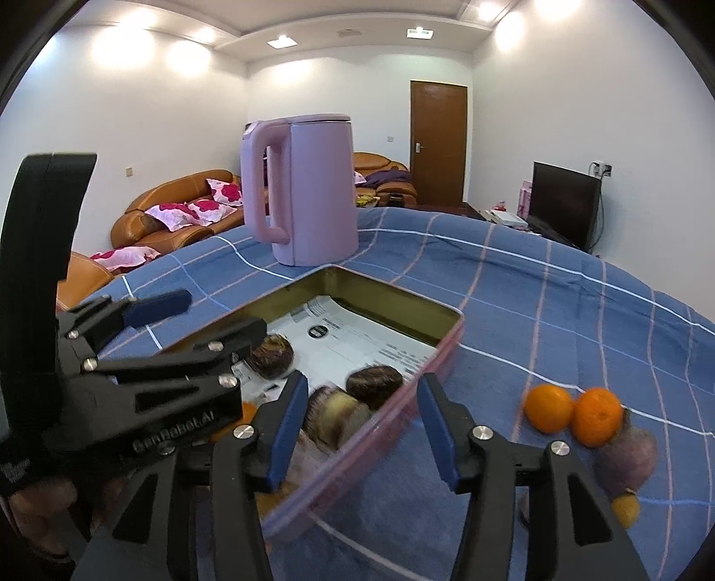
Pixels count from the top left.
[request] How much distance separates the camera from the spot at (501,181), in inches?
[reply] It's 100.7 in away.
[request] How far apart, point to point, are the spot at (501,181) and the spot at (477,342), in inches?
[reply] Somewhere around 122.2 in.
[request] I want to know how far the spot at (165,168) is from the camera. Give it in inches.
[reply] It's 85.0 in away.
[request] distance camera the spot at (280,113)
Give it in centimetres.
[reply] The depth is 341.2 cm.
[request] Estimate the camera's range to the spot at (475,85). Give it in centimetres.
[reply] Its depth is about 280.9 cm.
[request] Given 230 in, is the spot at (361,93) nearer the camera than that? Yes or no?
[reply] Yes
